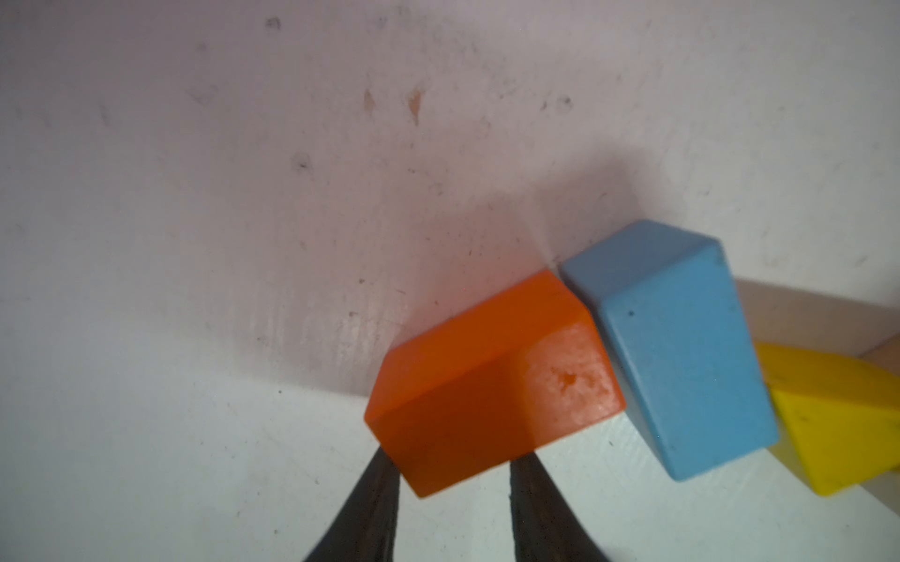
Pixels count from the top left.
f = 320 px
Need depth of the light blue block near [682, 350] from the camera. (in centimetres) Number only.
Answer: 7.3
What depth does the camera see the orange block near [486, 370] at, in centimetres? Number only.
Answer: 7.4
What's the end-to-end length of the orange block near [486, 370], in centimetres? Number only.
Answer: 6.0
